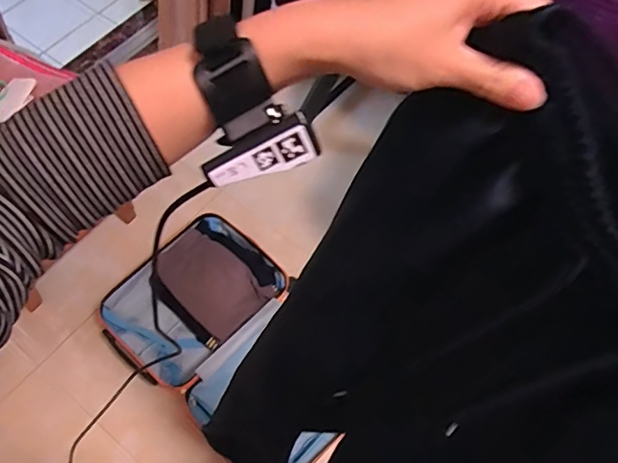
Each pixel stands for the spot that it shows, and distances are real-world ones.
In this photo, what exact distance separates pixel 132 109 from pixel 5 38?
143.6 cm

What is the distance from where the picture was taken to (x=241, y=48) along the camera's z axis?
0.906 ft

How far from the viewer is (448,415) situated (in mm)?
429

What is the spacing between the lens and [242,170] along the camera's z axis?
31.9 cm

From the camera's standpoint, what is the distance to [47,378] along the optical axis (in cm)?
136.1

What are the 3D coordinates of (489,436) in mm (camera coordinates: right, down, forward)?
(130, 154, 394)

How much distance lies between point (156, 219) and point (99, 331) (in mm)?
435

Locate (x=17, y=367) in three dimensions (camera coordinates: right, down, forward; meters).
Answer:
(-0.881, 0.409, 1.363)

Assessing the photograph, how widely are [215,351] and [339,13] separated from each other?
1240 mm

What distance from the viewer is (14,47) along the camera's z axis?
1.390 m

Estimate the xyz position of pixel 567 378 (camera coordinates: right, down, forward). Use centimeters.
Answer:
(15.1, 9.1, 33.3)

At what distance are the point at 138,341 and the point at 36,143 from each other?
4.226ft

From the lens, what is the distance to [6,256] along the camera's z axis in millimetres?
245

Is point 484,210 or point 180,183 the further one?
point 180,183

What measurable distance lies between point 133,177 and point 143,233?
1.457 metres

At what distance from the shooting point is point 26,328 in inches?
55.95

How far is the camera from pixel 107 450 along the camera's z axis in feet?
4.198

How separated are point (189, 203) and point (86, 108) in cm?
153.9

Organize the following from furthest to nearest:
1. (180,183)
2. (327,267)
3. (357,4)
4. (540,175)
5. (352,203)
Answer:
(180,183)
(327,267)
(352,203)
(540,175)
(357,4)

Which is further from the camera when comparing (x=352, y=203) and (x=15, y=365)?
(x=15, y=365)

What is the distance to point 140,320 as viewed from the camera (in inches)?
58.83

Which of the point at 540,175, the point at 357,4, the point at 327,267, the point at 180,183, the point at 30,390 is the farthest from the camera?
the point at 180,183

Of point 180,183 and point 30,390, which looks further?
point 180,183
